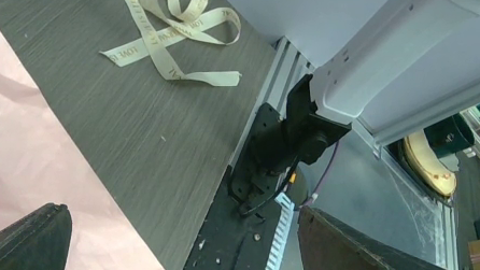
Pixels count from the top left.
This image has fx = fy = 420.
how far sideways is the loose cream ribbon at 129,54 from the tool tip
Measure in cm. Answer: 7.5 left
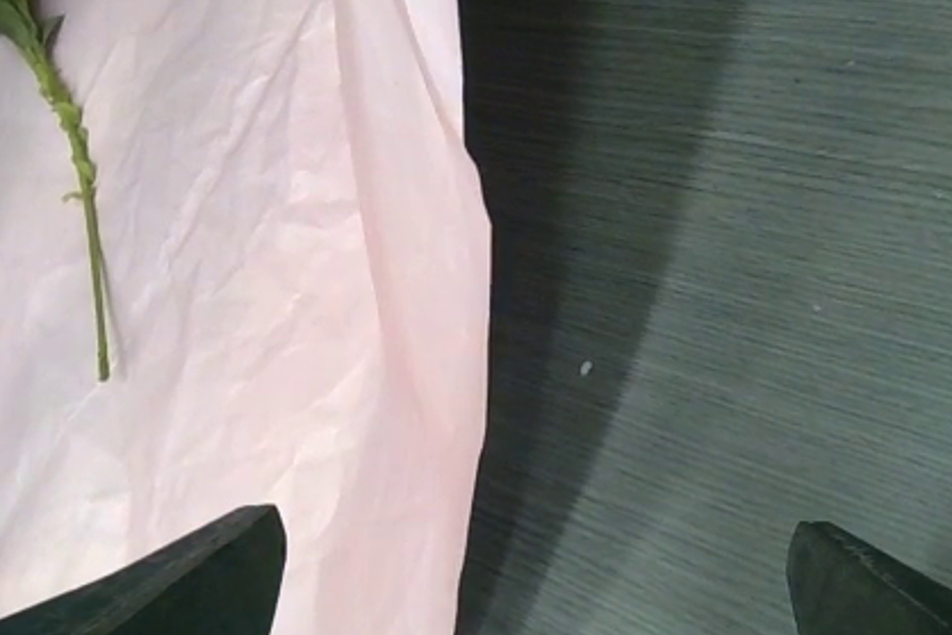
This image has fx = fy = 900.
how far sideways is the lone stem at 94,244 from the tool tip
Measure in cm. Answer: 23.2 left
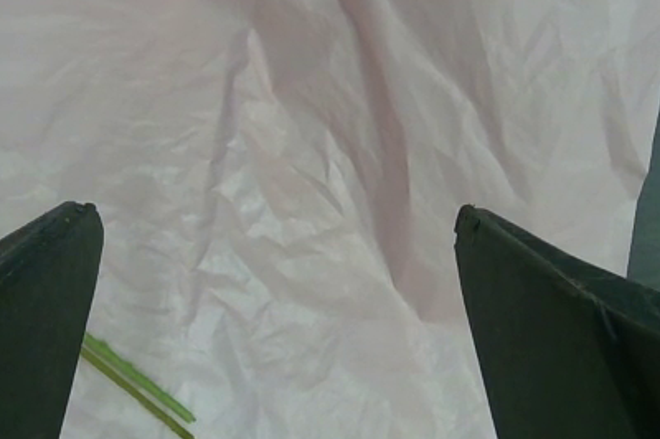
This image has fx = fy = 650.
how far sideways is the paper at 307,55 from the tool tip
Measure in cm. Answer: 1.6 right
